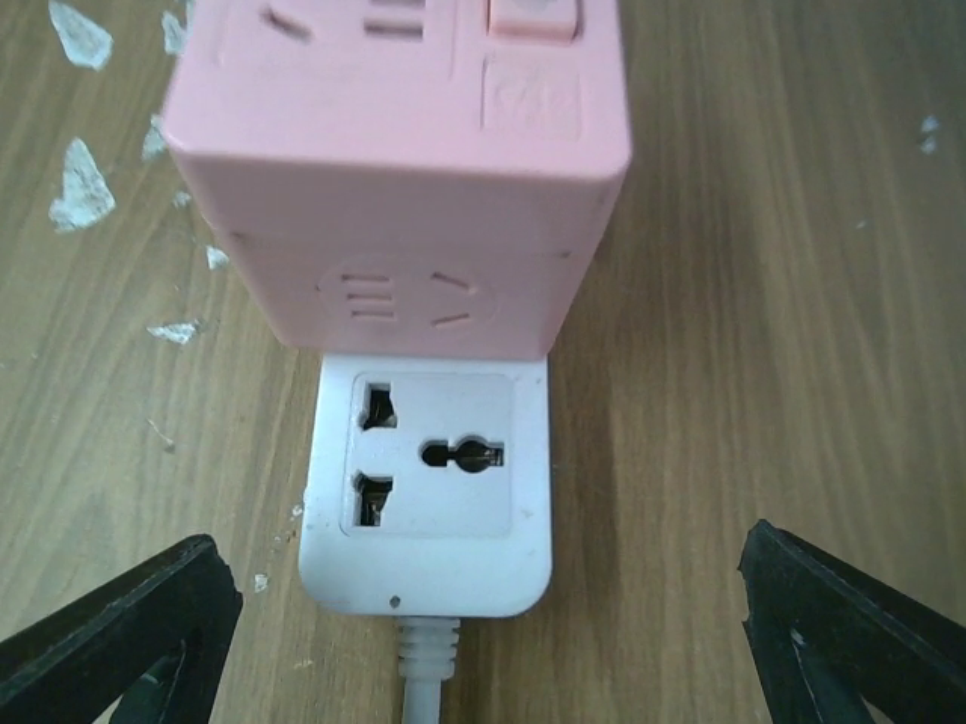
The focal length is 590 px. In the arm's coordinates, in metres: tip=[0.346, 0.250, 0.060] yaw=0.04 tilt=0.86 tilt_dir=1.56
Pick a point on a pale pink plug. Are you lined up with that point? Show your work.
Pale pink plug: pixel (403, 166)
Going straight down, the gripper lands at: (483, 573)
Gap right in the picture ≈ -0.012 m
Gap up in the picture ≈ 0.043 m
Picture right, in the arm's axes = (cos(yaw), sin(yaw)) = (cos(0.04), sin(0.04)) = (0.999, 0.040)
Picture up, in the arm's axes = (-sin(yaw), cos(yaw)) = (-0.040, 0.999)
Move = gap right × picture right + gap up × picture up = -0.012 × (0.999, 0.040) + 0.043 × (-0.040, 0.999) = (-0.014, 0.042) m
Target = tip + move = (0.346, 0.250) + (-0.014, 0.042) = (0.332, 0.292) m
Length of the move = √((-0.014)² + 0.042²) = 0.044 m
Lined up (within 0.02 m)? 0.044 ≥ 0.02, so no
